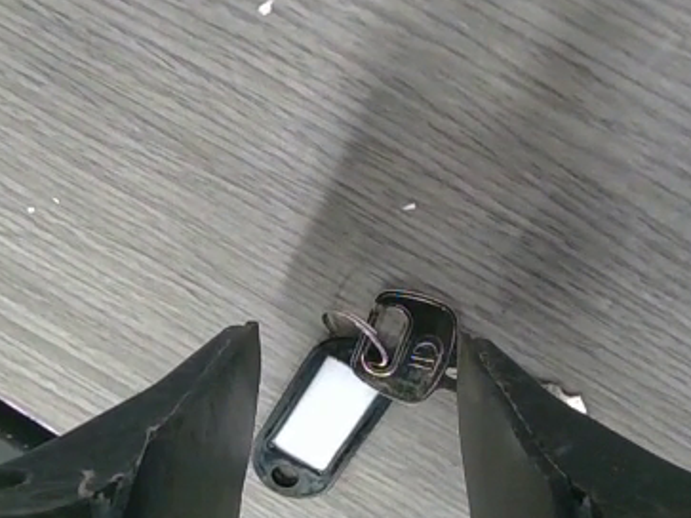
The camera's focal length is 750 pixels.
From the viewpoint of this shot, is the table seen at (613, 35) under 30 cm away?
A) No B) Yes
B)
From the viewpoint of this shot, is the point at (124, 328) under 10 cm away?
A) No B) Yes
A)
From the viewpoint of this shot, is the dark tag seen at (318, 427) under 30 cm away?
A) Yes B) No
A)
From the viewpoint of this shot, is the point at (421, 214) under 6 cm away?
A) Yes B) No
B)
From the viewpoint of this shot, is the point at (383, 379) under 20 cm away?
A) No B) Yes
B)
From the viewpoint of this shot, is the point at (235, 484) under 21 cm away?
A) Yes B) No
A)
